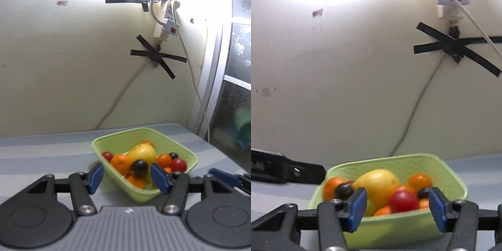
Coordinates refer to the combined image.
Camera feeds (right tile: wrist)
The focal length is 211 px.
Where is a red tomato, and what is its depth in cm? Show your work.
Location: (404, 201)
Edges: (388, 203), (418, 199)
Size in the image = sqrt((418 - 388)^2 + (203 - 199)^2) = 30 px
True size: about 2.9 cm
Depth = focal length * true size / size in the image = 211 * 2.9 / 30 = 20.4 cm
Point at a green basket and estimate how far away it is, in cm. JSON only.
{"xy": [454, 184], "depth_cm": 23.9}
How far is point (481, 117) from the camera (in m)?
0.44
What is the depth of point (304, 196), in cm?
34.1
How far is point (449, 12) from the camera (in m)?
0.35
